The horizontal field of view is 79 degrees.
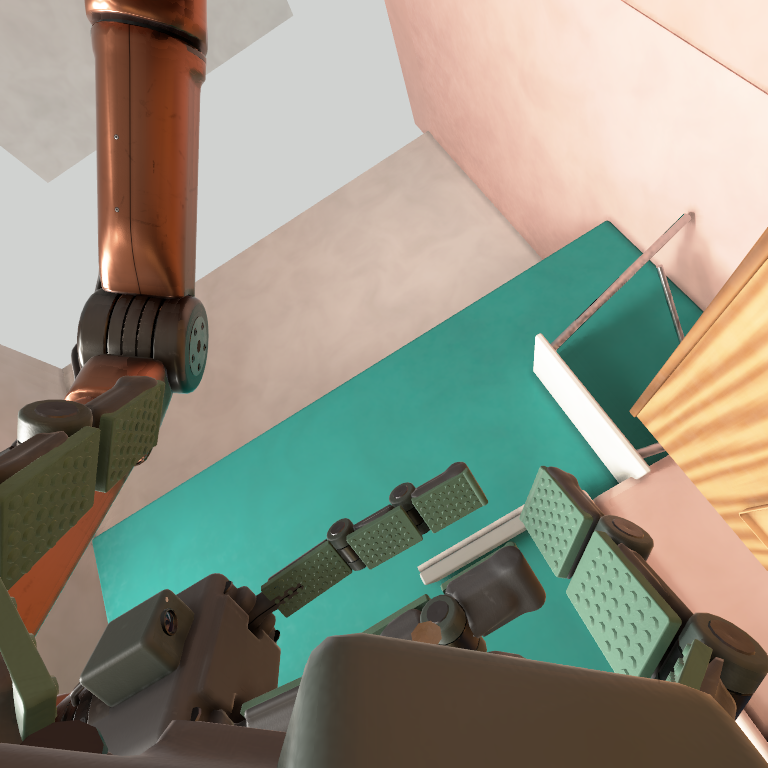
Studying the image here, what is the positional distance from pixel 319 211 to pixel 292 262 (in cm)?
54.8

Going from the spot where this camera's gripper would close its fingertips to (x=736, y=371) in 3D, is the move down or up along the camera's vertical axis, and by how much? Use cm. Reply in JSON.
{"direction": "up", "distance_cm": 4.8}

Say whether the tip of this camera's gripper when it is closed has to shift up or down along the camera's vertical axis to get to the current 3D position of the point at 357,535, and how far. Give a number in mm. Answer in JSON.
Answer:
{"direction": "down", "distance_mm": 53}

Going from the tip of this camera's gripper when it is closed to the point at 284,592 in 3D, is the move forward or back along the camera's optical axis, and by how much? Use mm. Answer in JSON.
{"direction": "forward", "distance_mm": 78}

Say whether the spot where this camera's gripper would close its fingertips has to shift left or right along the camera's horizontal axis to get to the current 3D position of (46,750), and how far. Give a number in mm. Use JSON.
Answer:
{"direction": "left", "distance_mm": 19}

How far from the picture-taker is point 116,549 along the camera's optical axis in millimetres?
2473

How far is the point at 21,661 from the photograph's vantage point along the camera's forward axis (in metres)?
0.061

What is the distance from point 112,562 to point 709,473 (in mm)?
2702

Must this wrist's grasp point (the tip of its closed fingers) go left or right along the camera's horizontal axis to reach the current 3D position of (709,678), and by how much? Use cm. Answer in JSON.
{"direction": "right", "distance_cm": 7.5}

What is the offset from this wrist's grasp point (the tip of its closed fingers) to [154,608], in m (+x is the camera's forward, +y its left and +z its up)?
(0.036, 0.092, -0.074)

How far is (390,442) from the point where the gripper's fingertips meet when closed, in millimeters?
2104

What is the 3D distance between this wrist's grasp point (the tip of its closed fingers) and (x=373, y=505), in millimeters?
2079

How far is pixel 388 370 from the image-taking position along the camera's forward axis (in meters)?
2.391

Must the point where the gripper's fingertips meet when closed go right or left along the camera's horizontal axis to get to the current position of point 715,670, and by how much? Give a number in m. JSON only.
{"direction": "right", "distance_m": 0.078}

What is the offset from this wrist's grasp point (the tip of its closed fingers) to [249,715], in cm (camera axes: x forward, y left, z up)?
(1.0, 4.2, -10.3)

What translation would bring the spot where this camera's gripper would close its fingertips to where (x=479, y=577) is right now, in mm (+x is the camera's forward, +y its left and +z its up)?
(5, -47, -47)

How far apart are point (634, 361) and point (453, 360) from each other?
2.668 feet

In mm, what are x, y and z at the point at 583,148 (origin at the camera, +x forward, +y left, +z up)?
(2202, -952, 1124)

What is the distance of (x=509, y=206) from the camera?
339.9 cm

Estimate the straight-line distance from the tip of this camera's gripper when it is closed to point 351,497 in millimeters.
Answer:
2117
